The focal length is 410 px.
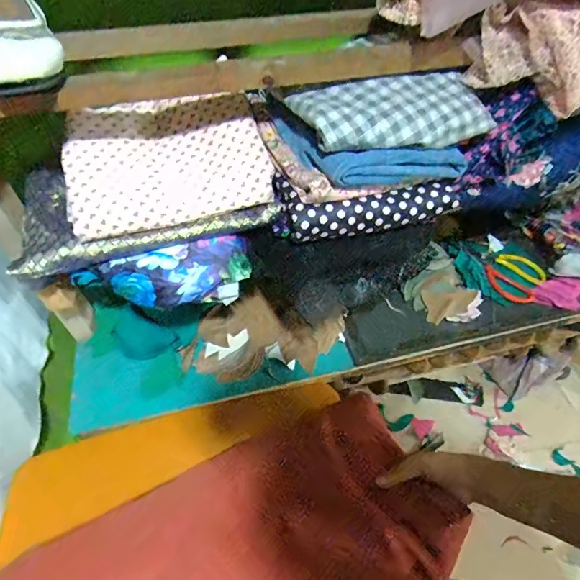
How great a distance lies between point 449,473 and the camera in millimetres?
460

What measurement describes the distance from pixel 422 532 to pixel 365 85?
1.688 ft

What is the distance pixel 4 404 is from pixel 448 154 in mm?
700

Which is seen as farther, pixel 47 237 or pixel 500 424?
pixel 500 424

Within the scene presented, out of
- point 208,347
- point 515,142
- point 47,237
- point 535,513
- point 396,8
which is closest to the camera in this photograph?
point 535,513

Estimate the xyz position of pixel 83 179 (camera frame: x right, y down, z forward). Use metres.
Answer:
(-0.247, -0.132, 0.489)

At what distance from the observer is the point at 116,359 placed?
759 mm

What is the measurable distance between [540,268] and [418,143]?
551 mm

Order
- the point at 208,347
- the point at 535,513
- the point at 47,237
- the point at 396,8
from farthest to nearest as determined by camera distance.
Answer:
the point at 208,347
the point at 47,237
the point at 396,8
the point at 535,513

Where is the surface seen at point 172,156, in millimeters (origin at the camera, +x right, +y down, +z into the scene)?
(-154, -175, 537)

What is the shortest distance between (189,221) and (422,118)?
30.5cm

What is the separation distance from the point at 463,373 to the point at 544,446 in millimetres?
301

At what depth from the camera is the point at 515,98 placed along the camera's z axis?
519mm

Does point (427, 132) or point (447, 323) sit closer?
point (427, 132)

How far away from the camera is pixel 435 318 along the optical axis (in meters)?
0.81

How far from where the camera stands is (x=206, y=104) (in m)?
0.55

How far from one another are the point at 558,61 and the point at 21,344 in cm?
85.9

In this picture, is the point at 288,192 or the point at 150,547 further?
the point at 288,192

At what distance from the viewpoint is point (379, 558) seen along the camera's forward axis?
1.396 feet

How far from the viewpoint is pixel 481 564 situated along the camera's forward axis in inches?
42.42

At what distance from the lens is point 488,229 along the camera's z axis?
1002mm

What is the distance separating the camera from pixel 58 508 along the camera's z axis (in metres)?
0.52

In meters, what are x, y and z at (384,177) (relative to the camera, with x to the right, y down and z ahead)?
(0.117, -0.140, 0.507)
